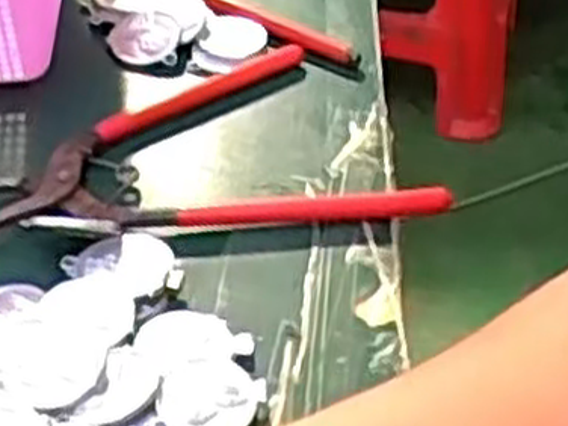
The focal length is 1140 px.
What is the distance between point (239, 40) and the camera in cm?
48.4

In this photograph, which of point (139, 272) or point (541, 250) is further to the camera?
point (541, 250)

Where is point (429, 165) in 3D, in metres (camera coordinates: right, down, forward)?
(0.206, -0.067, 1.600)

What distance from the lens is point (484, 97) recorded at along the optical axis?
165.4 centimetres

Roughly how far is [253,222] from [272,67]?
0.330 feet

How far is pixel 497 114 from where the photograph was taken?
65.80 inches

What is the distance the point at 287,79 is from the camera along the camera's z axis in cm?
47.3

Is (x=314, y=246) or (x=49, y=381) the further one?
(x=314, y=246)

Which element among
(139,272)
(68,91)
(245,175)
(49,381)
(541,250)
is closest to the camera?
(49,381)

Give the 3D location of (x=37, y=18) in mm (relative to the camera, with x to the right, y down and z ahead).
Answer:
(-93, -73, 435)

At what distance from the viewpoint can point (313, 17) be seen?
1.712 ft

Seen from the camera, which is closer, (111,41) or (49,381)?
(49,381)

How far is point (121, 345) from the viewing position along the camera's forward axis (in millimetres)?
352

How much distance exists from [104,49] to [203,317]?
16.5cm

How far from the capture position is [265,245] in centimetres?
39.8

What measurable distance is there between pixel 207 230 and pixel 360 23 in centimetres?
15.3

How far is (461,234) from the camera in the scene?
1.473 m

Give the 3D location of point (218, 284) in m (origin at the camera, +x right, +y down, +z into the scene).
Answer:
(-0.021, 0.024, 0.381)

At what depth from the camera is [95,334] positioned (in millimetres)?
352

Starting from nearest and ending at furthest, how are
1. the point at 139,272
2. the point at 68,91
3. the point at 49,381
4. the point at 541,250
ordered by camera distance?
the point at 49,381 < the point at 139,272 < the point at 68,91 < the point at 541,250

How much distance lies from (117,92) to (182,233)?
0.104 m

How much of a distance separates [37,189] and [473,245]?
112.2 cm

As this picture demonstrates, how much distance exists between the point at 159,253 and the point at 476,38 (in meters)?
1.292
